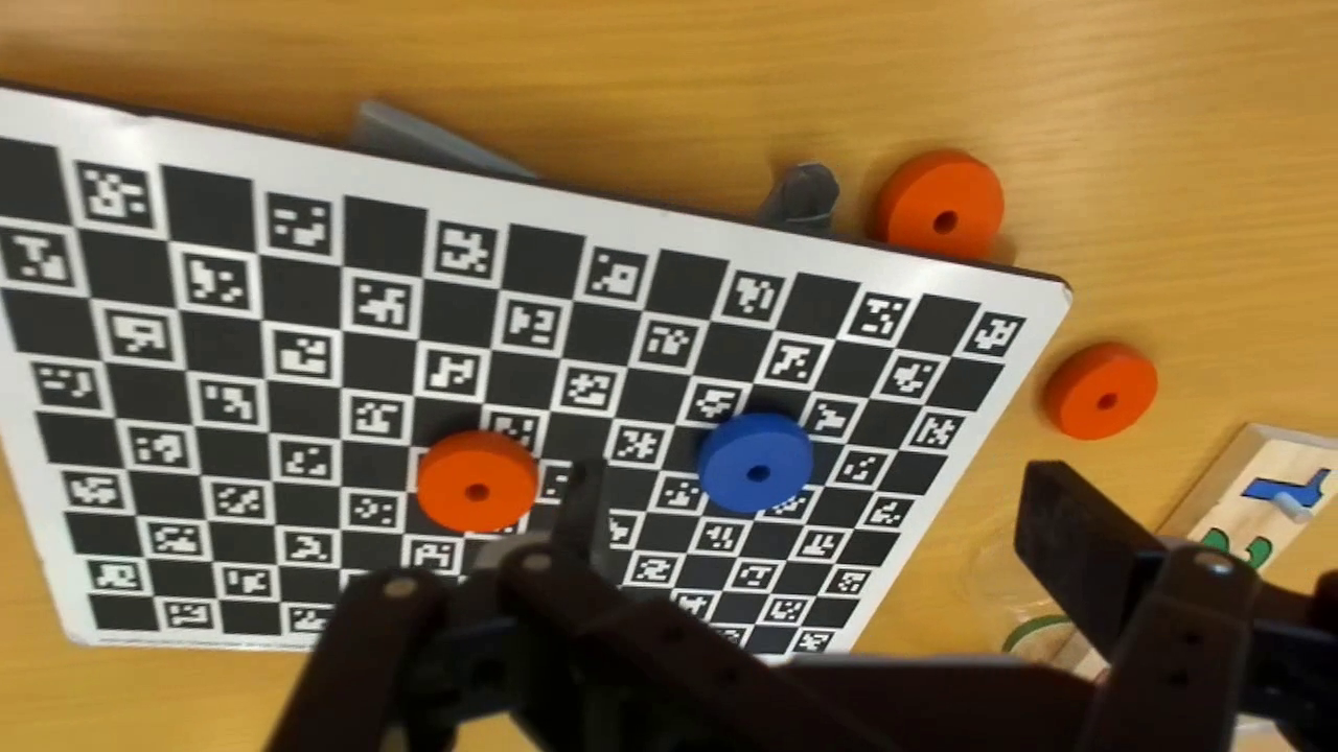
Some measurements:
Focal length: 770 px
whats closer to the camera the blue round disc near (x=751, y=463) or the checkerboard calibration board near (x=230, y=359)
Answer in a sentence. Between the blue round disc near (x=751, y=463) and the checkerboard calibration board near (x=230, y=359), the one more in the foreground is the checkerboard calibration board.
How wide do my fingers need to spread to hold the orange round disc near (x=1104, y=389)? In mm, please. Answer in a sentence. A gripper closing on the orange round disc near (x=1104, y=389) needs an opening of about 36 millimeters.
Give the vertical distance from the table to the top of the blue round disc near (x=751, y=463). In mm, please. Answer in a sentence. Measured up from the table, the highest point of the blue round disc near (x=751, y=463) is at 26 millimeters.
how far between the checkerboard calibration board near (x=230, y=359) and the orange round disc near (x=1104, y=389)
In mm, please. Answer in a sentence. Between the checkerboard calibration board near (x=230, y=359) and the orange round disc near (x=1104, y=389), the distance is 279 millimeters.
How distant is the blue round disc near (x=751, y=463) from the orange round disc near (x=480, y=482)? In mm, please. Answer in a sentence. As the crow flies, the orange round disc near (x=480, y=482) to the blue round disc near (x=751, y=463) is 85 millimeters.
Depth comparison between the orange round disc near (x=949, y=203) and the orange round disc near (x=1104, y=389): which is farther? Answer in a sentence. In this photo, of the orange round disc near (x=949, y=203) and the orange round disc near (x=1104, y=389), the more distant one is the orange round disc near (x=1104, y=389).
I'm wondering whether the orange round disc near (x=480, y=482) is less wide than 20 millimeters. nope
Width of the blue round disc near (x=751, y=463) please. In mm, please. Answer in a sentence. The blue round disc near (x=751, y=463) measures 37 millimeters across.
